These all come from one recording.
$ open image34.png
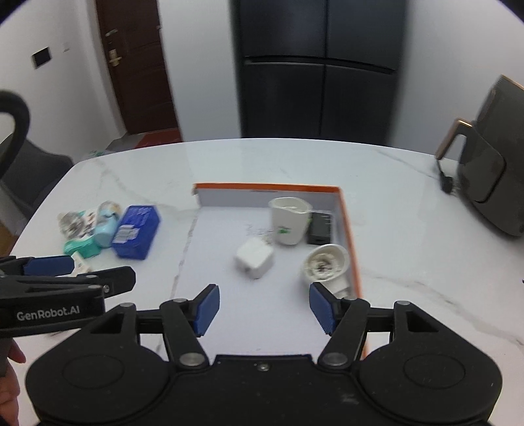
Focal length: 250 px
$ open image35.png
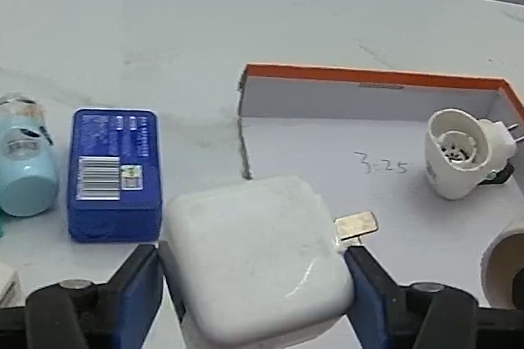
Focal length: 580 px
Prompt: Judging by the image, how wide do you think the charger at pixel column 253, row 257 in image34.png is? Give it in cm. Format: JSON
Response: {"estimate_cm": 4.6}

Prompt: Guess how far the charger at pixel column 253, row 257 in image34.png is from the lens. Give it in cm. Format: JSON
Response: {"estimate_cm": 30.3}

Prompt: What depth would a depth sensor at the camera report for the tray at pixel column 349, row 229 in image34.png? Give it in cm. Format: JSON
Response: {"estimate_cm": 30.3}

